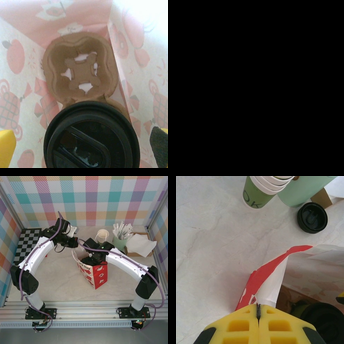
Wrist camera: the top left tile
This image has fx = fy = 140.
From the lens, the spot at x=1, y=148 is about eight centimetres away.
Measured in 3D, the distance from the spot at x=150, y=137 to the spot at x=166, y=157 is two centimetres.
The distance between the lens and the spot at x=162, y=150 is eight centimetres.
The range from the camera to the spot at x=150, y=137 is ten centimetres.
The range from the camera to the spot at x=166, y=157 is eight centimetres.
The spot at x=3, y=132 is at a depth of eight centimetres.
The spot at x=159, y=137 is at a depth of eight centimetres.
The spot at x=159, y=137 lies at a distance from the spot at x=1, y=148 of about nine centimetres.
